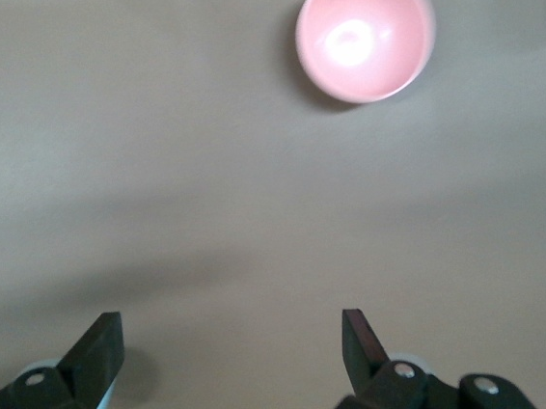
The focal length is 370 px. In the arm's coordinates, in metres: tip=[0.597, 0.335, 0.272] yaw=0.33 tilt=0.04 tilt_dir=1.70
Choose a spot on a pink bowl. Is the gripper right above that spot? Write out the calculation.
Pink bowl: pixel (365, 32)
Going straight down, the gripper lands at: (245, 213)
Gap right in the picture ≈ 0.132 m
Gap up in the picture ≈ 0.200 m
Picture right, in the arm's axes = (cos(yaw), sin(yaw)) = (cos(0.33), sin(0.33)) = (0.946, 0.324)
Picture up, in the arm's axes = (-sin(yaw), cos(yaw)) = (-0.324, 0.946)
Move = gap right × picture right + gap up × picture up = 0.132 × (0.946, 0.324) + 0.200 × (-0.324, 0.946) = (0.060, 0.232) m
Target = tip + move = (0.597, 0.335) + (0.060, 0.232) = (0.657, 0.567) m
Length of the move = √(0.060² + 0.232²) = 0.240 m
Lined up (within 0.02 m)? 0.240 ≥ 0.02, so no
